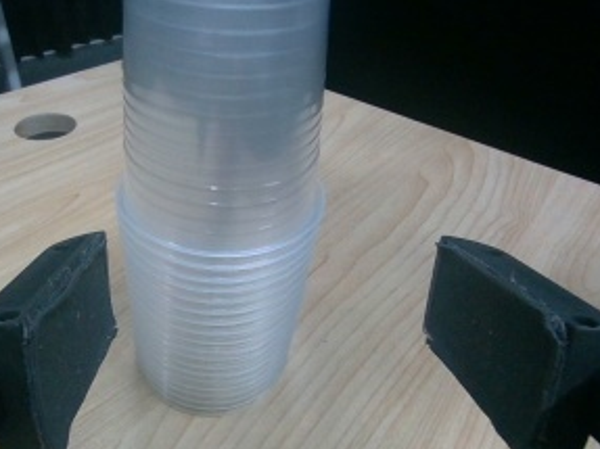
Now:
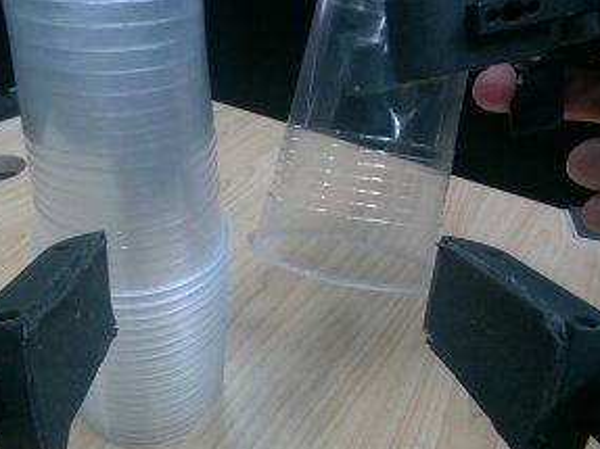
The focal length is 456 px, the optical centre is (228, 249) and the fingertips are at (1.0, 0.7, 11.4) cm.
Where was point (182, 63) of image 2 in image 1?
[302, 28]
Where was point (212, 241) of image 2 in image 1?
[304, 211]
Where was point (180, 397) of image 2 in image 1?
[249, 368]
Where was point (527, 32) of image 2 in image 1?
out of view
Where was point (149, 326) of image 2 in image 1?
[227, 292]
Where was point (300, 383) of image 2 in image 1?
[365, 360]
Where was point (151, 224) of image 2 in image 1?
[247, 183]
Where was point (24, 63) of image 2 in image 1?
[134, 15]
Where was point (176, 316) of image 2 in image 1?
[256, 284]
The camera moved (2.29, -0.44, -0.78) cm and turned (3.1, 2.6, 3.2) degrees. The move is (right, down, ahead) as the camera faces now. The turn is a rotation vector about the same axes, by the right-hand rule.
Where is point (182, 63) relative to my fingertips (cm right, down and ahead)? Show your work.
Match in image 1: (302, 28)
Lens distortion: small
Corrected for the turn = (302, 28) rotated by (-3.1, -2.6, -3.2) degrees = (268, 56)
Disparity in x = 268 - 182 = 86 px
Pixels from centre = 268 - 228 = 40 px
Depth = (focal length × move right - pixels from centre × move ahead) / disparity = (456 × 2.29 - 40 × (-0.78)) / 86 = (1044.24 - (-31.2)) / 86 = 1075.44 / 86 = 12.5 cm
Right of the camera = (x - centre x) × depth / focal length = (182 - 228) × 12.5 / 456 = -1.3 cm
Down from the camera = (y - centre y) × depth / focal length = (63 - 249) × 12.5 / 456 = -5.1 cm
Offset = (right, down, depth) - fingertips = (-1.3, -5.1, 12.5) - (1.0, 0.7, 11.4) = (-2.3, -5.8, 1.1) cm
Is that point where the fingertips would close? no
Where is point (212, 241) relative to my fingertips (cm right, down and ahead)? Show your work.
Match in image 1: (304, 211)
Lens distortion: small
Corrected for the turn = (304, 211) rotated by (-3.1, -2.6, -3.2) degrees = (281, 232)
Disparity in x = 281 - 212 = 69 px
Pixels from centre = 281 - 228 = 53 px
Depth = (focal length × move right - pixels from centre × move ahead) / disparity = (456 × 2.29 - 53 × (-0.78)) / 69 = (1044.24 - (-41.34)) / 69 = 1085.58 / 69 = 15.7 cm
Right of the camera = (x - centre x) × depth / focal length = (212 - 228) × 15.7 / 456 = -0.6 cm
Down from the camera = (y - centre y) × depth / focal length = (241 - 249) × 15.7 / 456 = -0.3 cm
Offset = (right, down, depth) - fingertips = (-0.6, -0.3, 15.7) - (1.0, 0.7, 11.4) = (-1.6, -1.0, 4.3) cm
Is that point where the fingertips would close? no
